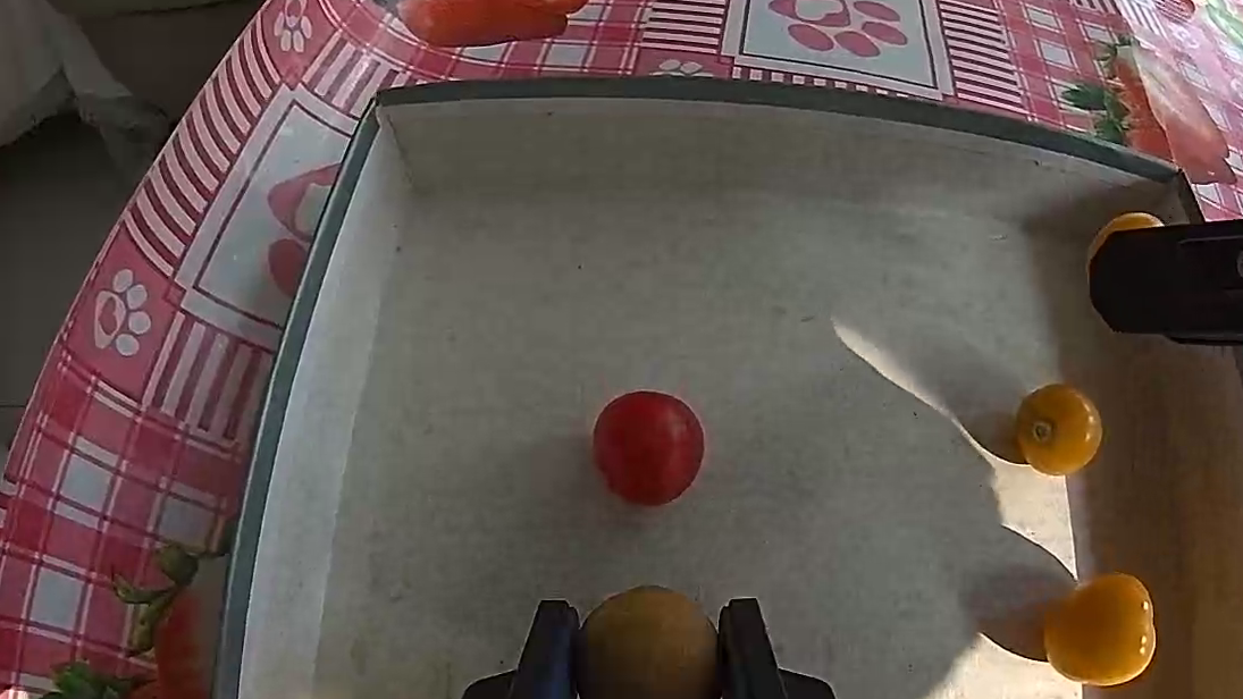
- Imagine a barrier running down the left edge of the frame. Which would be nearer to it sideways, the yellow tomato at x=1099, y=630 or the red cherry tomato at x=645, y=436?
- the red cherry tomato
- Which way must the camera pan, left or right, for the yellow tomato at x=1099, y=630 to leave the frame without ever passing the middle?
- left
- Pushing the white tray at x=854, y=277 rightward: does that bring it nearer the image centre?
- no
